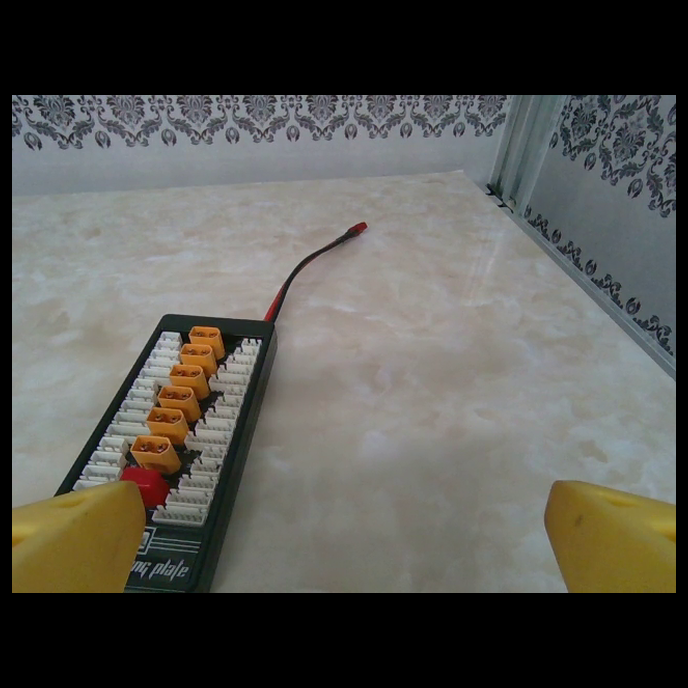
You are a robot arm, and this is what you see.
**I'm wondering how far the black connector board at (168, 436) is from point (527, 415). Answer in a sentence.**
The Euclidean distance from point (527, 415) to the black connector board at (168, 436) measures 18.2 centimetres.

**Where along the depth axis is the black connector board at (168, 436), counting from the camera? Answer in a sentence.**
The black connector board at (168, 436) is at a depth of 18.1 centimetres.

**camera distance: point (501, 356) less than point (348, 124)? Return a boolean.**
true

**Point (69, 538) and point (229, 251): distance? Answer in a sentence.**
The straight-line distance between point (69, 538) and point (229, 251) is 28.2 centimetres.

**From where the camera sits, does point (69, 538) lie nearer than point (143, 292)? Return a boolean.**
true

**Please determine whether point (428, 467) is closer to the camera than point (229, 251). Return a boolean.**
true

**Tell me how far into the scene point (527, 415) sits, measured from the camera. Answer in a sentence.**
The distance from the camera to point (527, 415) comes out to 22.0 centimetres.

